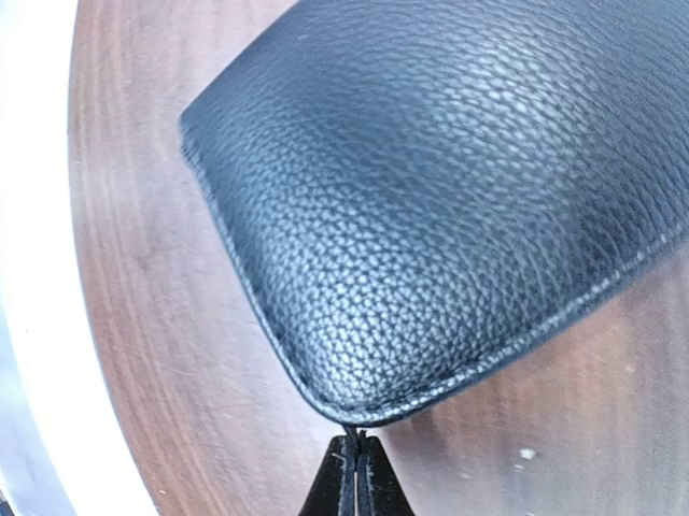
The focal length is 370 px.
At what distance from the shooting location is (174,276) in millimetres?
127

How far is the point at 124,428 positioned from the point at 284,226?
0.15 metres

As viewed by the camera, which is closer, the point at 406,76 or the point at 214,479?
the point at 406,76

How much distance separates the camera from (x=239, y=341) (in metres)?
0.12

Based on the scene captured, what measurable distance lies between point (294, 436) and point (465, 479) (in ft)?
0.19

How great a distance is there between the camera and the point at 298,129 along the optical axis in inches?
3.67

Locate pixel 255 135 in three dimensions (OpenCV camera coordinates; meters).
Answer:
(-0.026, -0.033, 0.096)

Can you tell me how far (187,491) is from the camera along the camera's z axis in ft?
0.45

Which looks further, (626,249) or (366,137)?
(366,137)

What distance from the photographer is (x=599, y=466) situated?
8.2 cm

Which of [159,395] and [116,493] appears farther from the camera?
[116,493]

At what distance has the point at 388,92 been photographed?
0.289 feet

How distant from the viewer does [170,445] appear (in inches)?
5.38

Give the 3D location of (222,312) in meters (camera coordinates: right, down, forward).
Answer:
(-0.044, 0.020, 0.120)

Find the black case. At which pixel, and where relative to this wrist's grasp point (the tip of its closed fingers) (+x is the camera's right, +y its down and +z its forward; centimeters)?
(452, 194), offset (2.2, -6.9, -1.2)

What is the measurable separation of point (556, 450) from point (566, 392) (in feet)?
0.07

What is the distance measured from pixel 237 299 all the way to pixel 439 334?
70 millimetres

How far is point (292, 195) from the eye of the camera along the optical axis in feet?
0.31
